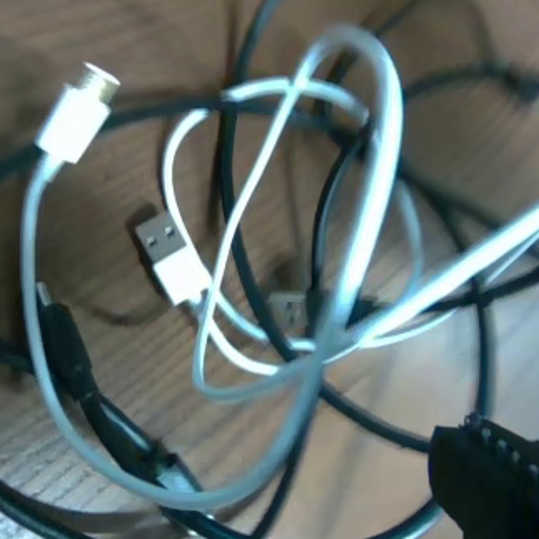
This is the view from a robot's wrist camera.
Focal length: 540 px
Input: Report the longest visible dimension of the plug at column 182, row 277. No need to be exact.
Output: 1 inch
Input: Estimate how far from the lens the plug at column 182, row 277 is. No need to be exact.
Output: 6 inches
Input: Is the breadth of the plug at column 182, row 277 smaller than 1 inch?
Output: yes
